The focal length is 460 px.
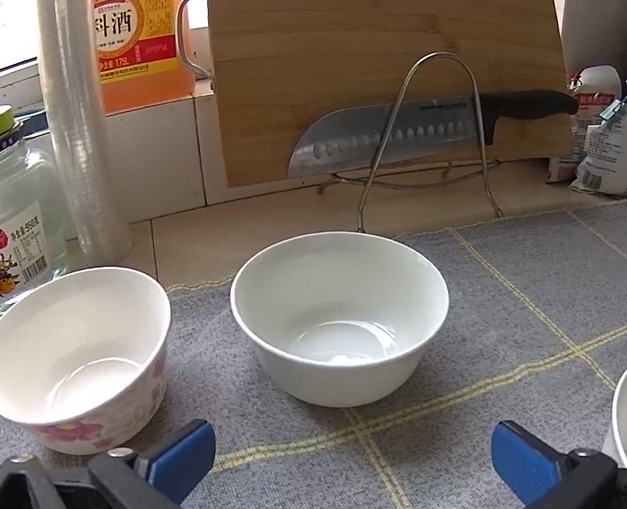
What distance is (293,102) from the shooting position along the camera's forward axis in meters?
0.331

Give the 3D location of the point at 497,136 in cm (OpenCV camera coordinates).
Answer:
(16.4, -11.2, 38.3)

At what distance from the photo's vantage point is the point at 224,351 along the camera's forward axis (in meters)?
0.255

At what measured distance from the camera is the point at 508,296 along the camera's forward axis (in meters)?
0.302

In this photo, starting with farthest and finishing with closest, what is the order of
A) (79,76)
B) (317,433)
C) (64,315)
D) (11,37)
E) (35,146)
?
(11,37)
(35,146)
(79,76)
(64,315)
(317,433)

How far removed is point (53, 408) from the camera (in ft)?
0.697

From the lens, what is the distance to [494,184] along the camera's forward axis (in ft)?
1.527

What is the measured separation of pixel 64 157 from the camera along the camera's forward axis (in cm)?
30.4

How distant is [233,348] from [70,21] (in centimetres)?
25.5

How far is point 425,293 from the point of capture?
0.238 m

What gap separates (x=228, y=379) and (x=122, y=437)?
67 mm

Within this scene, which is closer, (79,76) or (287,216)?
(79,76)

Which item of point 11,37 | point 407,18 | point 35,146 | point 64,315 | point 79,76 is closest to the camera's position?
point 64,315

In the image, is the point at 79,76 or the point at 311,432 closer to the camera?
the point at 311,432

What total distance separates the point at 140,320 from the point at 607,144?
0.498m

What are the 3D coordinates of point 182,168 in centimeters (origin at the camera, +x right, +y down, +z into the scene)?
(-12.1, -8.1, 40.6)

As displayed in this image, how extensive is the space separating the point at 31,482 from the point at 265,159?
28.5 centimetres

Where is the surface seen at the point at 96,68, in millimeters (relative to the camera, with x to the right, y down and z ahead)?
(-161, -142, 292)

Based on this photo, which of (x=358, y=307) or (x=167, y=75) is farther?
(x=167, y=75)

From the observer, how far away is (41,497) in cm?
6.7

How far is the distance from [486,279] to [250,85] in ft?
0.736

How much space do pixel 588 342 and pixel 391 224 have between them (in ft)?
0.622

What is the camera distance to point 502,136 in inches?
15.16
